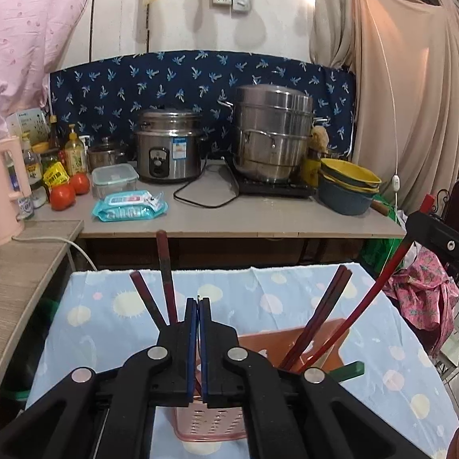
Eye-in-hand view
Q: Do you know how wide the rice cooker is? (in inches) Leave out the unit.
A: 8.8
Q: Which of the steel steamer pot and the blue dotted cloth is the camera farther from?
A: steel steamer pot
Q: From the camera, how far is the wipes pack? (in inches) Leave out the unit.
A: 24.6
